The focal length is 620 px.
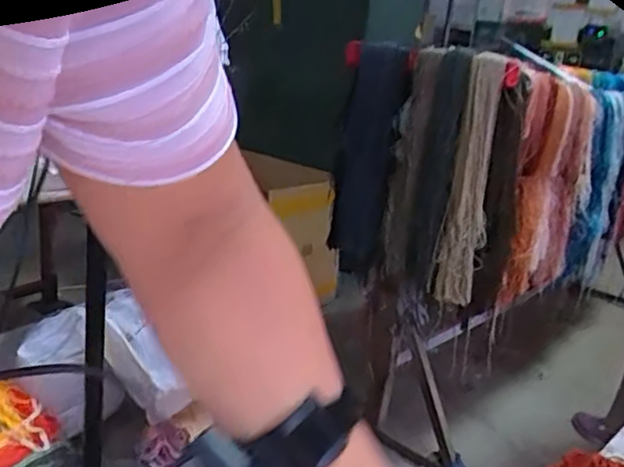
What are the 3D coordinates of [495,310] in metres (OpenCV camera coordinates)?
(0.468, 0.197, 1.577)

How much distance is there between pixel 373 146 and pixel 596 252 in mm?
795

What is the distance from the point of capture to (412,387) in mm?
1541

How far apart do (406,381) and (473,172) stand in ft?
1.865

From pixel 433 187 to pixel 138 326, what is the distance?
2.445 ft

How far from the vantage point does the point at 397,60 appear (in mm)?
1448

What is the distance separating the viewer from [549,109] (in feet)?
4.676

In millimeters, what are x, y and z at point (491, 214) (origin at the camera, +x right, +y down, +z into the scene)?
(378, -40, 1303)

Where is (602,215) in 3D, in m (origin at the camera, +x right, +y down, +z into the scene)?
(0.782, -0.047, 1.668)

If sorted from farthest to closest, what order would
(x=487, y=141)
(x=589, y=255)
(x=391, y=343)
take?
(x=589, y=255) > (x=391, y=343) > (x=487, y=141)

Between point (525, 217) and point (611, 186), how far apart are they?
36.4cm

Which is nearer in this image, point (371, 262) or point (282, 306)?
point (282, 306)

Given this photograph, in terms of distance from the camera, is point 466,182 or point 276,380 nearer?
point 276,380

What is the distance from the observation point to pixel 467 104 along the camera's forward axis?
128.8 centimetres

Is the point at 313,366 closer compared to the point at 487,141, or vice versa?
the point at 313,366

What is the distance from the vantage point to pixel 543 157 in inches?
60.02

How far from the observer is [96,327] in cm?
118.7

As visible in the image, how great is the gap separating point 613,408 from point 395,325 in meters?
0.684

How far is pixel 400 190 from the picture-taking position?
4.733 ft

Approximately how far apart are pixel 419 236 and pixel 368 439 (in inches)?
41.93

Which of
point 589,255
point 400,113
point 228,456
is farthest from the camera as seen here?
point 589,255

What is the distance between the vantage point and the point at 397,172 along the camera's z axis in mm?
1447

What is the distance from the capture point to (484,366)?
5.398ft
